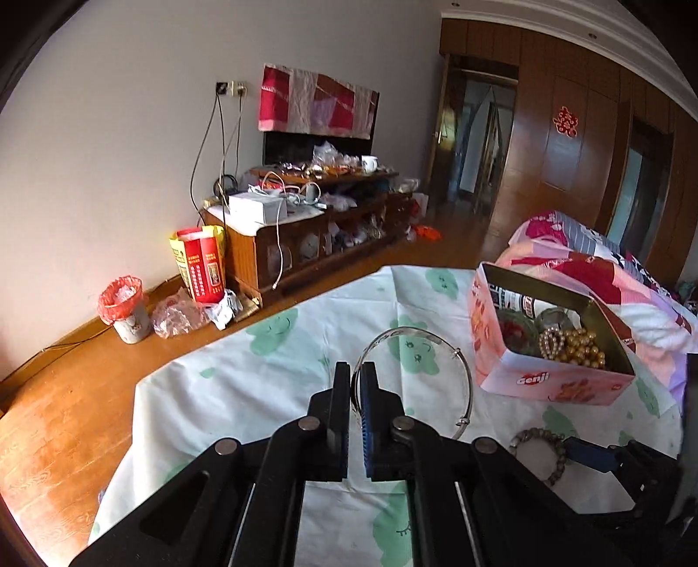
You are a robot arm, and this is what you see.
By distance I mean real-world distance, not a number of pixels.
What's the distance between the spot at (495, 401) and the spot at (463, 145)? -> 4129 mm
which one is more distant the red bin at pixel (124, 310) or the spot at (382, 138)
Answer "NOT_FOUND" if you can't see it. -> The spot at (382, 138)
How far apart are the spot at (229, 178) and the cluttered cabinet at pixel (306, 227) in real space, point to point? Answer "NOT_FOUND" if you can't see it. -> 508 mm
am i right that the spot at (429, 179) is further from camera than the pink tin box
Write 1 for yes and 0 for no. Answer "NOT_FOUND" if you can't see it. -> 1
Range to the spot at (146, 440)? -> 112 mm
